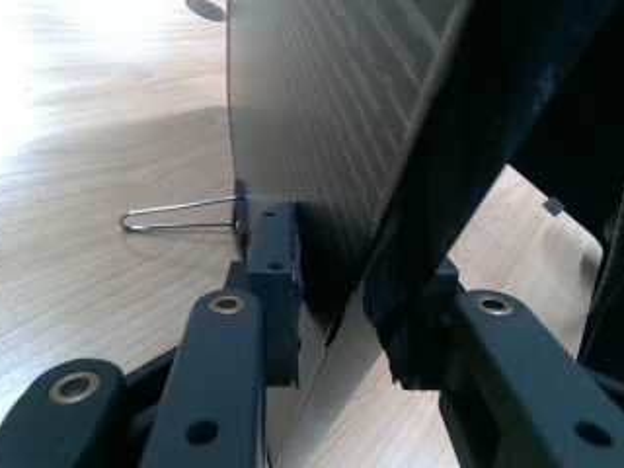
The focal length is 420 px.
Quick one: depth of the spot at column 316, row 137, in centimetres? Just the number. 9.2
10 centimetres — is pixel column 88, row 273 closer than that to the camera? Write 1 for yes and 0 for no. 0
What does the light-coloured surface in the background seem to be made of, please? Wood, or a wood-look laminate.
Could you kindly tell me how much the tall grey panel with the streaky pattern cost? Sorry, the photo can't show its price.
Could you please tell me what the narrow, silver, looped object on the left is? It looks like the wire handle of a binder clip.
